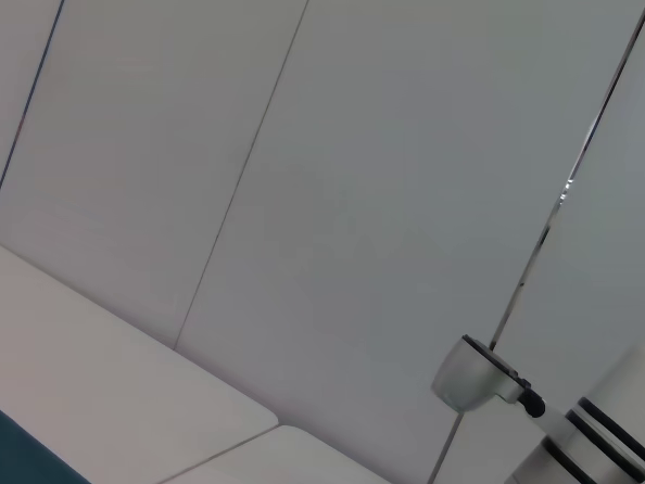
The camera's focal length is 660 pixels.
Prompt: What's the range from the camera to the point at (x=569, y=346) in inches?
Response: The point at (x=569, y=346) sits about 29.2 inches away.

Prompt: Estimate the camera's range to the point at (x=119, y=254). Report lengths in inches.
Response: It's roughly 37.9 inches from the lens.

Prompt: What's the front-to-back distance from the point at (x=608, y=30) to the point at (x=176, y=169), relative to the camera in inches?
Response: By about 7.5 inches.

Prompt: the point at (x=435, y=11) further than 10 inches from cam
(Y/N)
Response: Y

